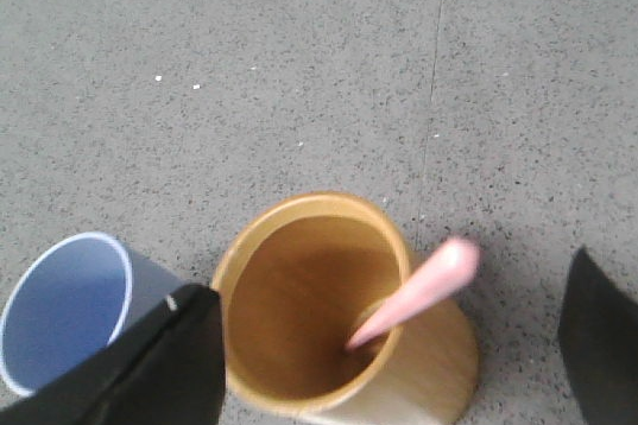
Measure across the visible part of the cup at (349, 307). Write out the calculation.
Actual size ≈ 7.9 cm
Edges: (321, 424), (375, 205)
Size in pixels = sqrt((375 - 321)^2 + (424 - 205)^2) = 226 px
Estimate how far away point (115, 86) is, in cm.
53.1
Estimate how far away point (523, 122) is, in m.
0.37
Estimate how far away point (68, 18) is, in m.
0.61
